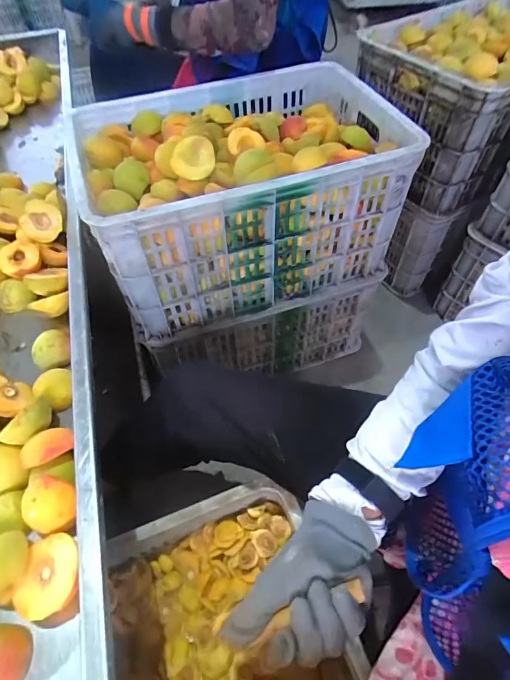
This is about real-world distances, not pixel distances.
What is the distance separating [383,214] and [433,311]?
53.9 centimetres

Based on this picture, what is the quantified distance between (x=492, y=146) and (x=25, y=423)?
92.6 centimetres

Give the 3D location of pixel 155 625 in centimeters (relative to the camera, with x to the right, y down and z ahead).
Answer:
(-14.1, 40.3, 55.6)

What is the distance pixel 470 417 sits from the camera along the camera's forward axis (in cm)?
28.2

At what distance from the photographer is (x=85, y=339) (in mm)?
515

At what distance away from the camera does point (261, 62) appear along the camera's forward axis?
2.458 feet

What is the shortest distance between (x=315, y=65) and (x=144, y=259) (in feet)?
1.635

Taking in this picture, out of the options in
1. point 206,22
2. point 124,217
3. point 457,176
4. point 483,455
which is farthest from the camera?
point 457,176

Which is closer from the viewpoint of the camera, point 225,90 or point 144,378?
point 225,90

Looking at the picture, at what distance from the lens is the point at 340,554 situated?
0.340 metres

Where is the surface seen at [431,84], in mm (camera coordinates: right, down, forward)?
(325, -472, 727)

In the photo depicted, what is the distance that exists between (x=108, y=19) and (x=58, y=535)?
699 mm

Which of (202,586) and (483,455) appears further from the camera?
(202,586)

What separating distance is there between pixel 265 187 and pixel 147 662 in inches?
26.12

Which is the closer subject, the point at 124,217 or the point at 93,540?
the point at 93,540

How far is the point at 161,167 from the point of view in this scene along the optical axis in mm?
592

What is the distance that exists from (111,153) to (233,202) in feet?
0.798

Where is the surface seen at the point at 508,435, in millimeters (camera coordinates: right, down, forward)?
(163, 61, 253)

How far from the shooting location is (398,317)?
1074 millimetres

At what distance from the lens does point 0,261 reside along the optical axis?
0.582m

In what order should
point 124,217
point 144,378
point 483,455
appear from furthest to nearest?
point 144,378, point 124,217, point 483,455

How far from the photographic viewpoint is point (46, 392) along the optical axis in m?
0.493

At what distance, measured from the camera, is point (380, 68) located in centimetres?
79.0
